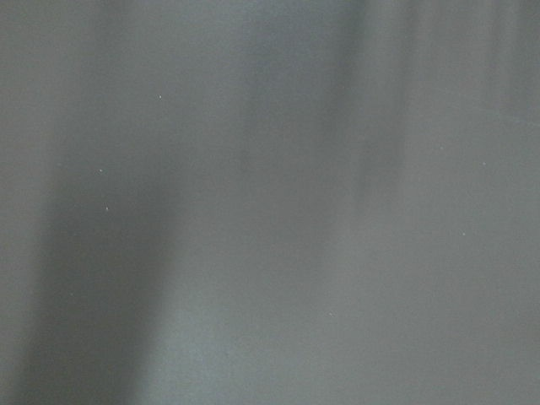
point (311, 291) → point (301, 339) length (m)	0.040
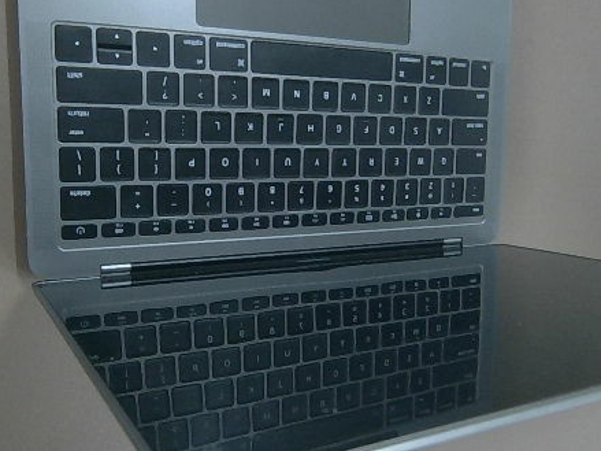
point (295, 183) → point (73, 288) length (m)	0.134
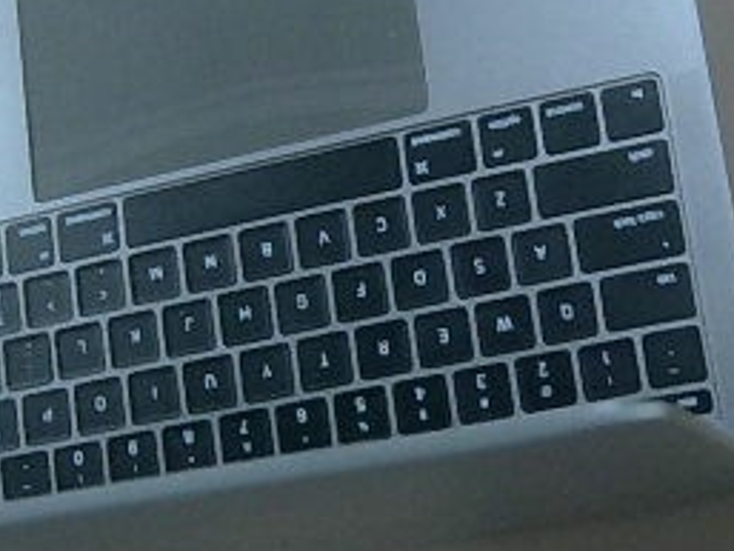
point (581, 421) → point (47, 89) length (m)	0.331
